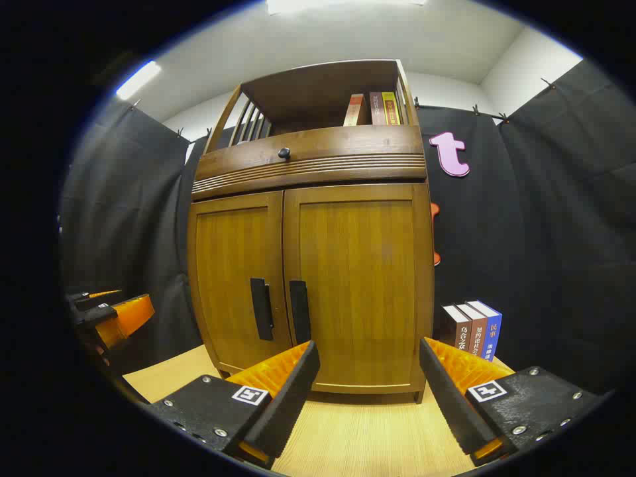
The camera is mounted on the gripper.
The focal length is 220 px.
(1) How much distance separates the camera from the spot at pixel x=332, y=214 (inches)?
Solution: 16.3 in
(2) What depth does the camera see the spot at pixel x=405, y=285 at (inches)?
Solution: 14.3 in
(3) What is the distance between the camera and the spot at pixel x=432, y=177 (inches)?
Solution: 34.5 in
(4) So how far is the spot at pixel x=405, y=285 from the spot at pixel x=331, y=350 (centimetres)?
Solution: 22.6 cm
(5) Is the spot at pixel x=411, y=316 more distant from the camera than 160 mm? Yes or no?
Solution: yes
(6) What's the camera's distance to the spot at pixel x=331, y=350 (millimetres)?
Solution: 402 mm
